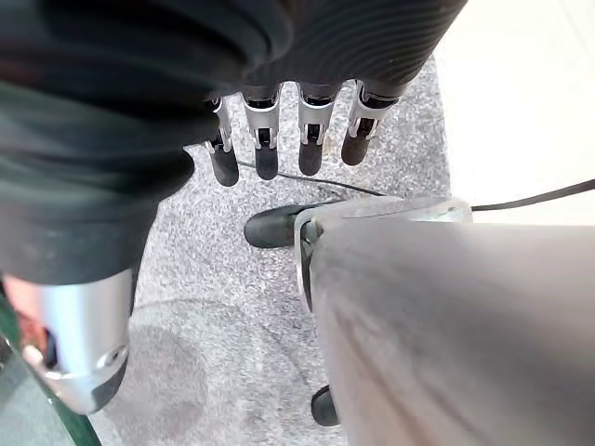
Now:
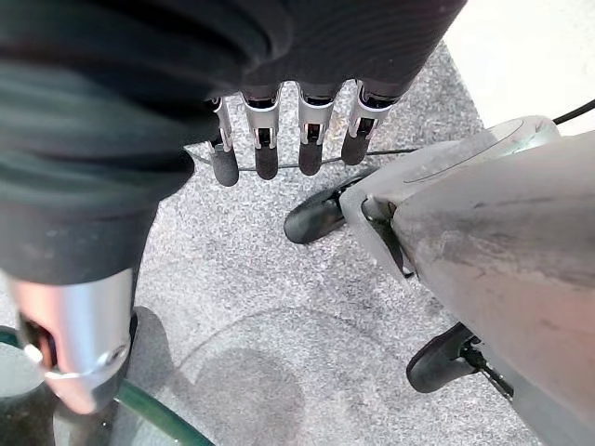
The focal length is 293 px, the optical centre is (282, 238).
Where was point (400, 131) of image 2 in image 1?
[379, 177]
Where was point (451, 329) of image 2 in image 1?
hidden
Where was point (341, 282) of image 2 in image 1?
[281, 295]
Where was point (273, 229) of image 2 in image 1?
[234, 225]
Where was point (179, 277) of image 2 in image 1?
hidden
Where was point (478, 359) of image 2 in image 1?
hidden
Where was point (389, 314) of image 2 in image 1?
[313, 340]
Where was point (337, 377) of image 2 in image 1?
[245, 385]
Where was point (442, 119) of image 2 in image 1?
[419, 180]
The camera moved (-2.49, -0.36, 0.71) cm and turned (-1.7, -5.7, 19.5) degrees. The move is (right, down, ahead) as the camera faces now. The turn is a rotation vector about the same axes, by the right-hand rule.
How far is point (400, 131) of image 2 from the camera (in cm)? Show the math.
Same point in image 1: (379, 177)
Lens distortion: small
Without the rotation = (379, 177) rotated by (1.7, 5.7, -19.5) degrees = (384, 130)
Parallax in x = 384 − 400 = -16 px
Pixels from centre = 384 − 282 = 102 px
Depth = (focal length × move right − pixels from centre × move ahead) ÷ parallax = (293 × (-2.49) − 102 × 0.71) ÷ (-16) = (-729.57 − 72.42) ÷ (-16) = -801.99 ÷ (-16) = 50.1 cm
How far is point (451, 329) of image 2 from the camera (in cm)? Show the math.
Same point in image 1: hidden, so can't triangulate
Depth ≈ 53.5 cm
